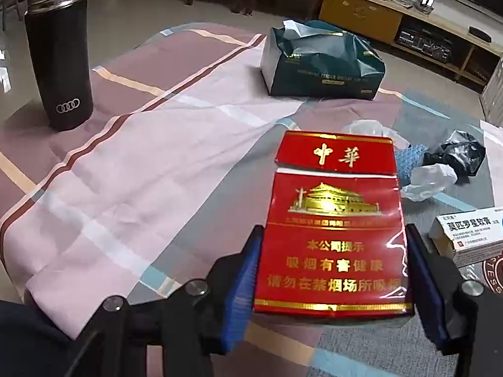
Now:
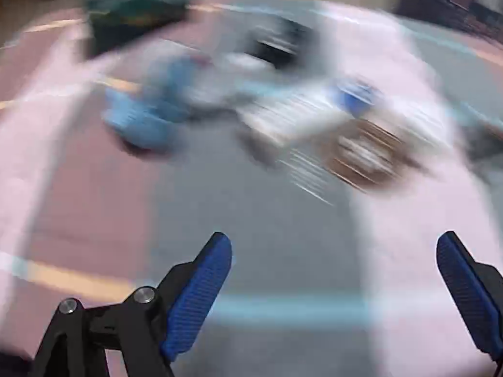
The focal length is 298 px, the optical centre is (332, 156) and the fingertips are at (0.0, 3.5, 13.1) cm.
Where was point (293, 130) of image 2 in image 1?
[468, 240]
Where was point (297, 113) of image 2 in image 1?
[473, 226]
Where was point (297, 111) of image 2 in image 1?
[472, 225]
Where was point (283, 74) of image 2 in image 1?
[456, 185]
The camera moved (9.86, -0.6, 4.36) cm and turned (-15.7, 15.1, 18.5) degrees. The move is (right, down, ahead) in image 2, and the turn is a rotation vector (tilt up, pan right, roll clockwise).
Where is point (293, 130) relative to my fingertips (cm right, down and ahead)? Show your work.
In image 1: (468, 240)
Lens distortion: too large to triangulate
Depth by eye ~ 23.1 cm
Right of the camera = (x - centre x) * depth / focal length = (293 - 332) * 23.1 / 298 = -3.0 cm
Down from the camera = (y - centre y) * depth / focal length = (130 - 156) * 23.1 / 298 = -2.0 cm
From the fingertips = (right, down, depth) - fingertips = (-3.0, -2.0, 23.1) - (0.0, 3.5, 13.1) = (-3.0, -5.5, 10.0) cm
Between the fingers? no
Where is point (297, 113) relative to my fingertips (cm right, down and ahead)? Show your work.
In image 1: (473, 226)
Lens distortion: too large to triangulate
Depth by eye ~ 24.3 cm
Right of the camera = (x - centre x) * depth / focal length = (297 - 332) * 24.3 / 298 = -2.9 cm
Down from the camera = (y - centre y) * depth / focal length = (113 - 156) * 24.3 / 298 = -3.5 cm
From the fingertips = (right, down, depth) - fingertips = (-2.9, -3.5, 24.3) - (0.0, 3.5, 13.1) = (-2.9, -7.0, 11.2) cm
Between the fingers? no
